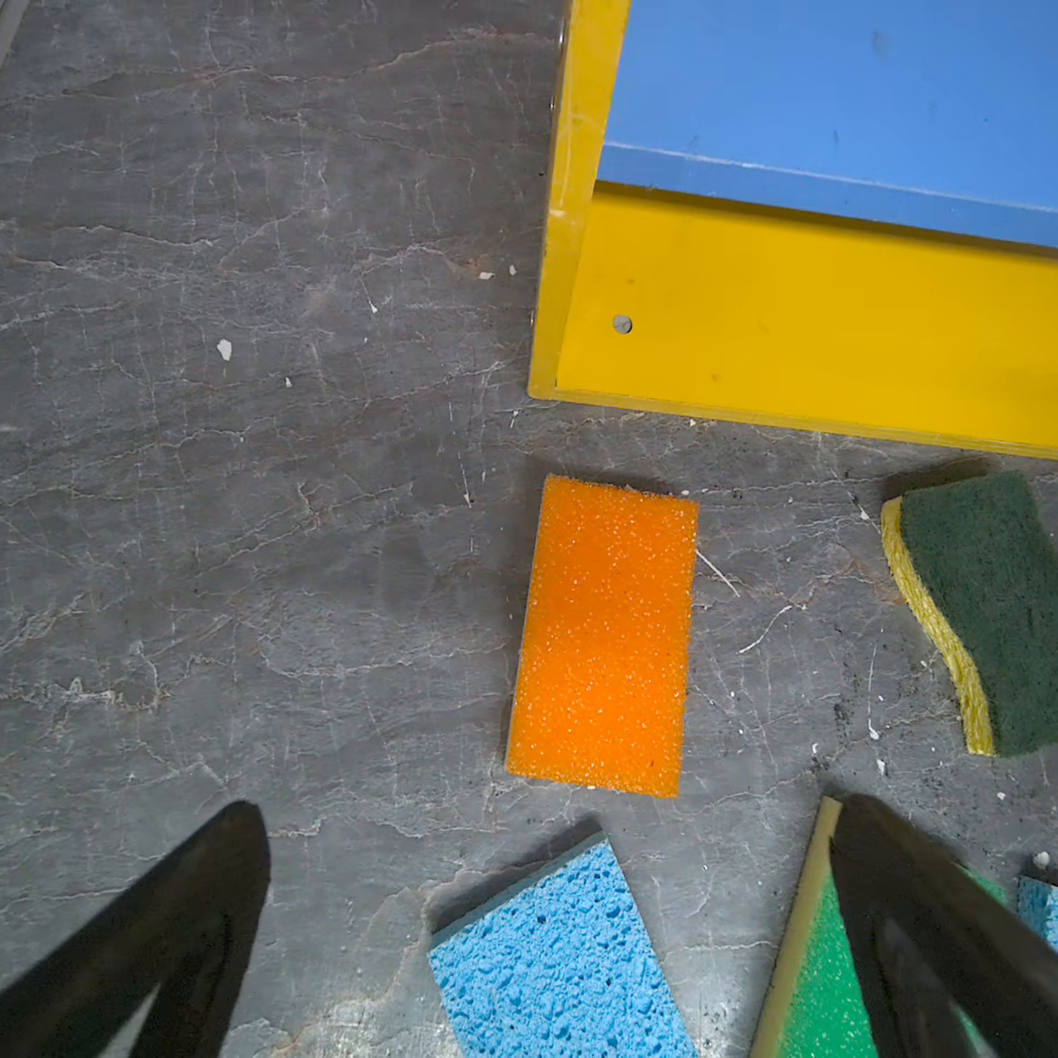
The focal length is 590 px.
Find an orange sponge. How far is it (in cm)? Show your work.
Location: (599, 632)
Opposite edges: (525, 625), (688, 647)
Size in the image = √((688 − 525)² + (647 − 625)²) = 164 px
Real size ≈ 6.8 cm
Distance = focal length × real size / size in the image = 590 × 6.8 / 164 = 24.5 cm
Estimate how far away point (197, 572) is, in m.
0.256
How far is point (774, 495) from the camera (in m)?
0.287
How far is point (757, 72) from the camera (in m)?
0.164
